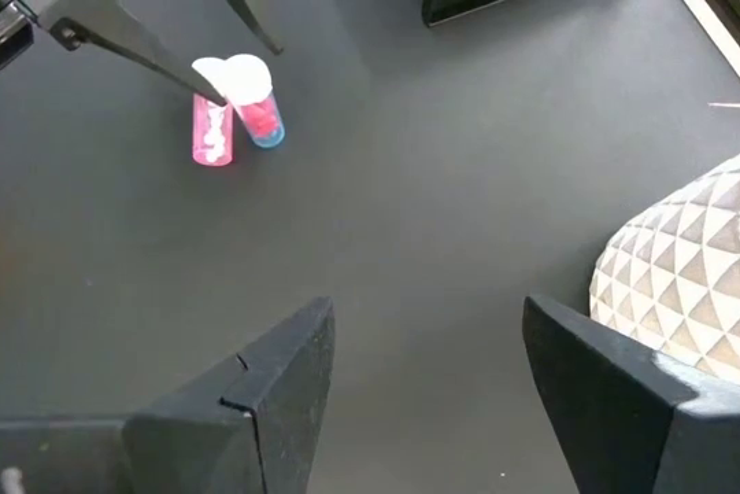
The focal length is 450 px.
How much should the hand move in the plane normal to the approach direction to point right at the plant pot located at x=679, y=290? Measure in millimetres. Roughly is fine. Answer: right 107 mm, then down 27 mm
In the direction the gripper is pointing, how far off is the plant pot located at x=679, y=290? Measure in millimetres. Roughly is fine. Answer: 71 mm
